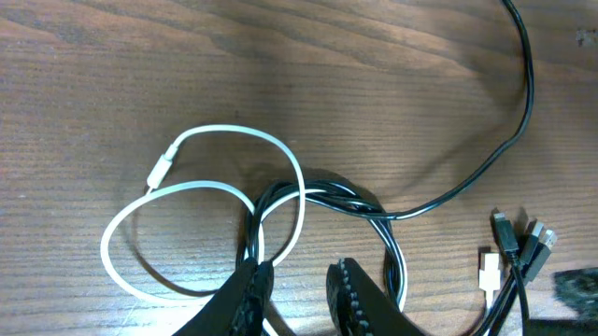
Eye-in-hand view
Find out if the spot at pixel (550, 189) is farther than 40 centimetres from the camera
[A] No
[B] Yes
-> [A] No
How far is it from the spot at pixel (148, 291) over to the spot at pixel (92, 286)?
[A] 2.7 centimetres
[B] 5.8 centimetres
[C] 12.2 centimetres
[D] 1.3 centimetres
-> [A] 2.7 centimetres
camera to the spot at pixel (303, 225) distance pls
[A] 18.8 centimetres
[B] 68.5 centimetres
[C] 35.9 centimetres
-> [A] 18.8 centimetres
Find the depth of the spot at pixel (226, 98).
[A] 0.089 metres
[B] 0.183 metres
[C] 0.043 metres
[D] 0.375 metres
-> [B] 0.183 metres
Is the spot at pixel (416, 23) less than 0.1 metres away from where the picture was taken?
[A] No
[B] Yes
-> [A] No
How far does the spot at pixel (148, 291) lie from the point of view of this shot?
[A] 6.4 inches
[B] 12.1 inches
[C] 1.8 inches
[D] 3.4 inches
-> [A] 6.4 inches
